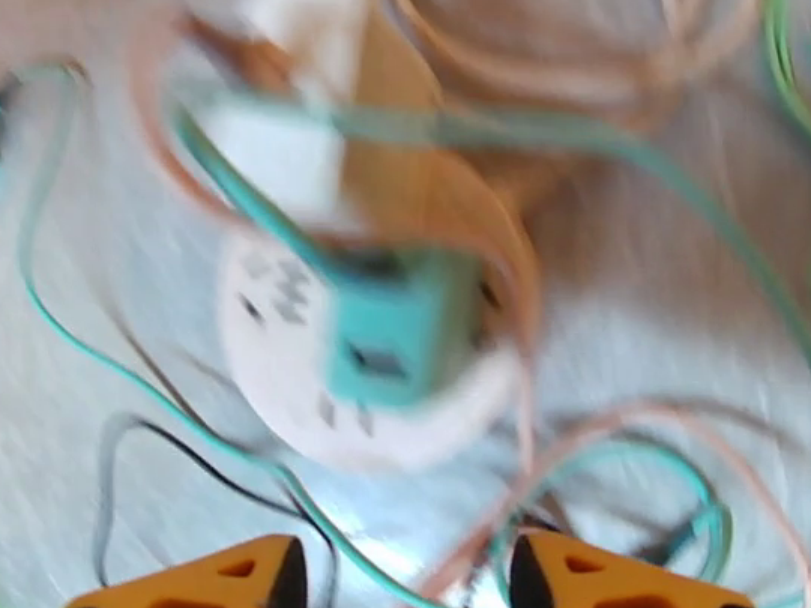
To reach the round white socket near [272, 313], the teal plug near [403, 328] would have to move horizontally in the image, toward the left.
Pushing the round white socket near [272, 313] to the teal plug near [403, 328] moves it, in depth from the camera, closer
